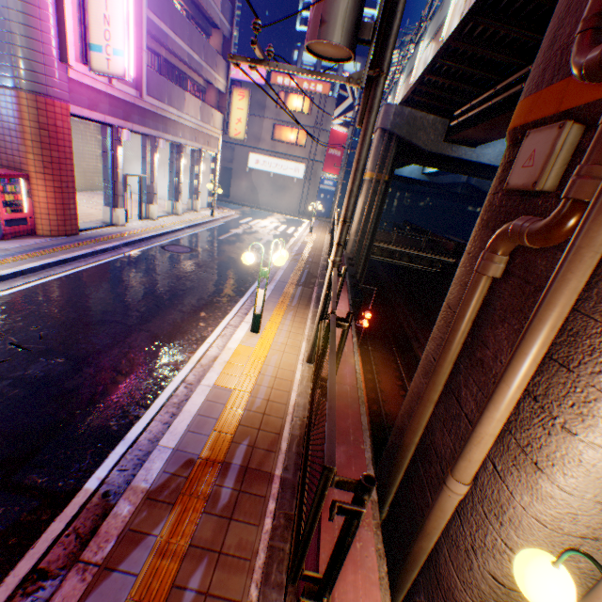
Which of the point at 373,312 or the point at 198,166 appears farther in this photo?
the point at 373,312

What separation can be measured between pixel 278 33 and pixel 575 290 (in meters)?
67.1

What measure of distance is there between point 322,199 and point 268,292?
26.8 metres

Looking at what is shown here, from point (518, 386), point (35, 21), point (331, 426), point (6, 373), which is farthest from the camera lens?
point (35, 21)

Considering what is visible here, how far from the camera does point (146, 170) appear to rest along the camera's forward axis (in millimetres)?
16000

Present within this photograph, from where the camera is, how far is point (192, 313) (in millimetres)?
8234

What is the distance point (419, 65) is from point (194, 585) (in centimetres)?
1992

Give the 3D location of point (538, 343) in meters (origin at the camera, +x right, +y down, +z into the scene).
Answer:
(1.78, 0.32, 2.25)

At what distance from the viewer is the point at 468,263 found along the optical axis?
162 inches

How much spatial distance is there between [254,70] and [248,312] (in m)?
5.78

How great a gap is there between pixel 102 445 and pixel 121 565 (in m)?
1.77

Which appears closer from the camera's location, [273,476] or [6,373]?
[273,476]

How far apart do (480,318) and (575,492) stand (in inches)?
71.6

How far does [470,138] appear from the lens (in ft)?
58.3

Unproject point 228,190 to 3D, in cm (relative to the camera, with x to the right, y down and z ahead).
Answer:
(-931, -1411, 3844)

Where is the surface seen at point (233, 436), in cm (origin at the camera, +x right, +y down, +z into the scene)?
(-101, 204, 452)

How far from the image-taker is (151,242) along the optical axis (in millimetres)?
13641

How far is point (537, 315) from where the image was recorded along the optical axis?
2.24m

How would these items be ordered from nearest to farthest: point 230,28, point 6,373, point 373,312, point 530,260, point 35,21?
point 530,260 → point 6,373 → point 35,21 → point 230,28 → point 373,312

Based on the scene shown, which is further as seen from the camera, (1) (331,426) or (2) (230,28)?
(2) (230,28)

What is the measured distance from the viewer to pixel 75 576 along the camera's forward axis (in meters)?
2.76

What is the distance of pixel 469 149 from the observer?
64.8 feet

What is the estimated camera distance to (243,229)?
20.6 metres
